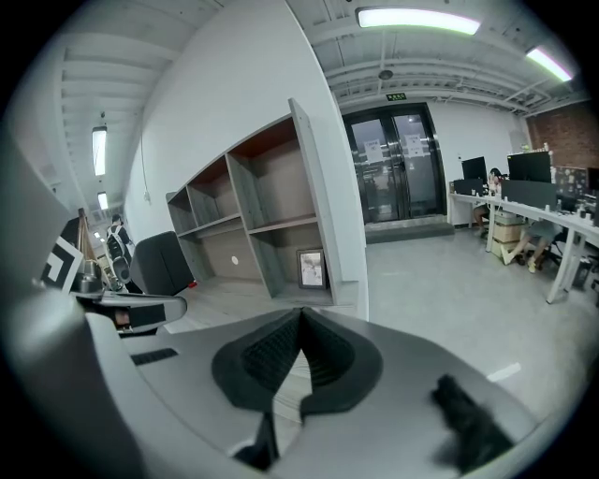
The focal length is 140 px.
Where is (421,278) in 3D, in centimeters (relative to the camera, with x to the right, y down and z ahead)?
(140.7, 45.8, 134.7)

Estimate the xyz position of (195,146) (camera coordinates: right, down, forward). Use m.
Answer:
(-0.601, -0.522, 0.590)

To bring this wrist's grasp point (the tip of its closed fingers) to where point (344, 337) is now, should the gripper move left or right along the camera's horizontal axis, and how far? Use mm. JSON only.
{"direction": "right", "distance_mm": 29}

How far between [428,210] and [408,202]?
18.82 inches

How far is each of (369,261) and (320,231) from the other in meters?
2.042

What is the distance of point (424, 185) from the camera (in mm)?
2270

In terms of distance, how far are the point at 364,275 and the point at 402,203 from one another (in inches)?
116.13

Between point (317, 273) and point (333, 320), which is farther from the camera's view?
point (317, 273)

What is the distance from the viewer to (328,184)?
0.438m

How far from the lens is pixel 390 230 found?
2645 mm

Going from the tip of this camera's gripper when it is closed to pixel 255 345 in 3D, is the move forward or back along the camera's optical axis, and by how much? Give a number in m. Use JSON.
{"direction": "back", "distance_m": 0.048}

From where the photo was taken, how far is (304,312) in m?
0.099

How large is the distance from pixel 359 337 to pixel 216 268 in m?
0.985

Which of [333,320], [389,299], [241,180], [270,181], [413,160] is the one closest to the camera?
[333,320]

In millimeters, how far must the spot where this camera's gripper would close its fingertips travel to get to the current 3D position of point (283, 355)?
38

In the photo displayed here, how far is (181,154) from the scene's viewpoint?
0.657 meters

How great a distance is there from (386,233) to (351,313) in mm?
2822

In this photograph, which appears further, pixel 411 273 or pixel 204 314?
pixel 411 273

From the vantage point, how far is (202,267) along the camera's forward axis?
2.688ft

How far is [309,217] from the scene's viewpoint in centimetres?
38.8

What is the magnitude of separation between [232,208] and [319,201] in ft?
1.513

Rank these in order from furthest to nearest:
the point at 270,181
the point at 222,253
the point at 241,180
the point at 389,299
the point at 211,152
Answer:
1. the point at 389,299
2. the point at 222,253
3. the point at 211,152
4. the point at 270,181
5. the point at 241,180

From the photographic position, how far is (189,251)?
754 millimetres

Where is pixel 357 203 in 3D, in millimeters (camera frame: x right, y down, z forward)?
(176, -118, 434)

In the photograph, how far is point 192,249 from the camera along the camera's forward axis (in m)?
0.771

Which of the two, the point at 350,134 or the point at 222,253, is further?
the point at 350,134

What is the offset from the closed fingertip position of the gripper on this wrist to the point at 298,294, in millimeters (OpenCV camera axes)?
(-10, 156, 412)
